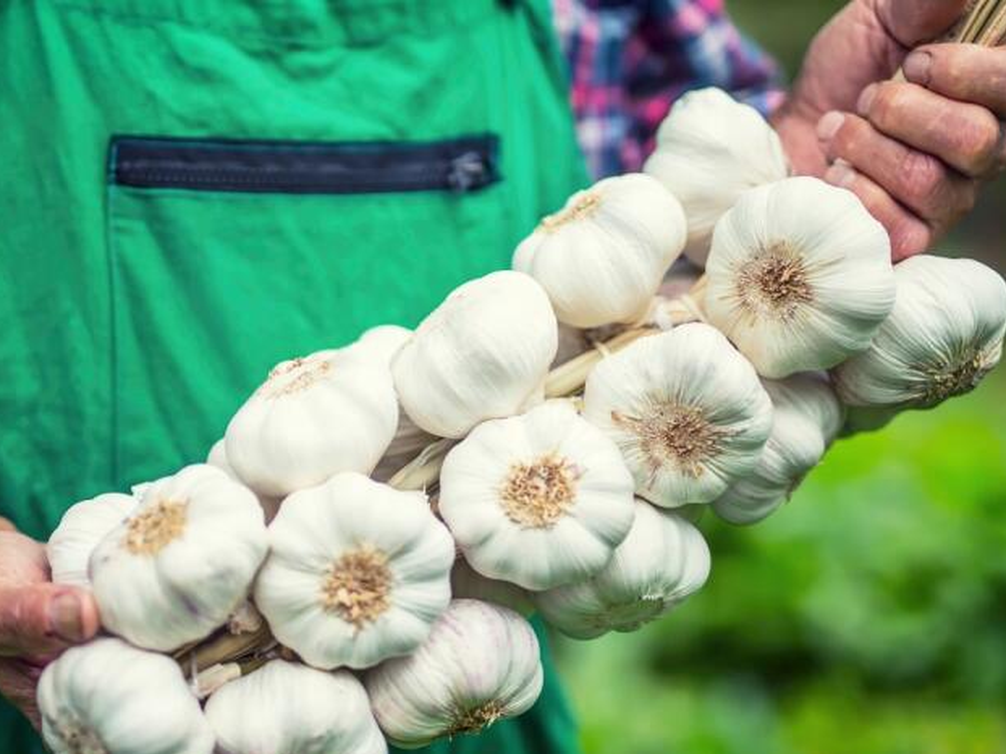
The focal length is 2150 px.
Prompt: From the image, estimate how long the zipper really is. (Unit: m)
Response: 0.145

